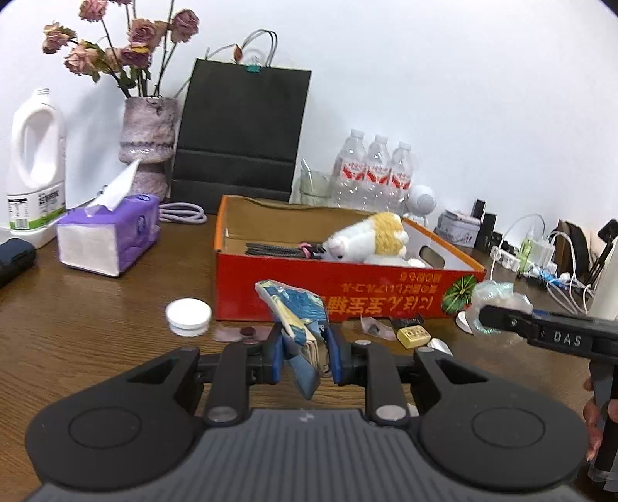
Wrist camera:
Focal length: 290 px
(1) is point (172, 384) closer than 40 mm to the camera
[A] No
[B] Yes
Solution: [A]
(2) what depth is point (381, 333) at
[A] 677 mm
[B] 440 mm
[C] 286 mm
[D] 1043 mm
Solution: [C]
(3) Of point (518, 181) and point (311, 57), is the latter farther from the camera?
[A] Yes
[B] No
Solution: [B]
(4) Identify the one closer to the camera: point (242, 271) or point (301, 167).
[A] point (242, 271)
[B] point (301, 167)
Solution: [A]
(5) what is distance between point (432, 329) and point (311, 57)
[A] 641 mm
[B] 317 mm
[C] 157 mm
Solution: [A]
